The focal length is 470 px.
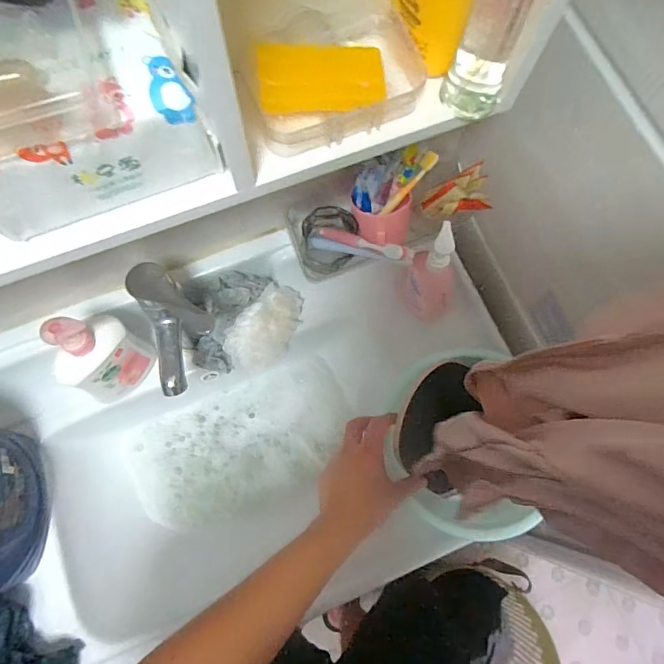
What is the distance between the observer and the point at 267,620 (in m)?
0.38

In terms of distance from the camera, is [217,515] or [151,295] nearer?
[151,295]

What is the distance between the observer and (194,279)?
24.89 inches

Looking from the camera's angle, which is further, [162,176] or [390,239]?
[390,239]

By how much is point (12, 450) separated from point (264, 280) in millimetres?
368

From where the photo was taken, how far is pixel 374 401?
71.9 centimetres

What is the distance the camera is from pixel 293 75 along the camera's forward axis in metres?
0.33

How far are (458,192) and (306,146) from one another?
0.786 feet

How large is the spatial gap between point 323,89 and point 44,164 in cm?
18.6

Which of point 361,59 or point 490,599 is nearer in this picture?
point 361,59

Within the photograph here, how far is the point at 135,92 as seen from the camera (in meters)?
0.27

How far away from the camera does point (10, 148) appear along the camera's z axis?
256 millimetres

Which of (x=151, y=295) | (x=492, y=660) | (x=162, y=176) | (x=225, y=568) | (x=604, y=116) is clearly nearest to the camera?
(x=162, y=176)

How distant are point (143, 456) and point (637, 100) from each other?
0.72 metres

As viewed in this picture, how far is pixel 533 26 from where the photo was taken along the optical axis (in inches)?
12.34

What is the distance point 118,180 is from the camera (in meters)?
0.31

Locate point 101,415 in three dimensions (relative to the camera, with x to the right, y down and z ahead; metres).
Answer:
(-0.334, 0.121, 0.683)

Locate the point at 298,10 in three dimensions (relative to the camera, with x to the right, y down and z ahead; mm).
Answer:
(-25, -240, 351)

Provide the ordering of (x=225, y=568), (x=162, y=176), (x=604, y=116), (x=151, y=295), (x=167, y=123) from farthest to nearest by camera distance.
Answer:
(x=225, y=568), (x=151, y=295), (x=604, y=116), (x=162, y=176), (x=167, y=123)

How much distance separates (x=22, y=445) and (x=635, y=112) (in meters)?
0.73

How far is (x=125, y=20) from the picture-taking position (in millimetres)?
278

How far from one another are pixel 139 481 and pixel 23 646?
0.715 feet

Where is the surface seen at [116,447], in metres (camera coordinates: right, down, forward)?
(-0.315, 0.168, 0.687)
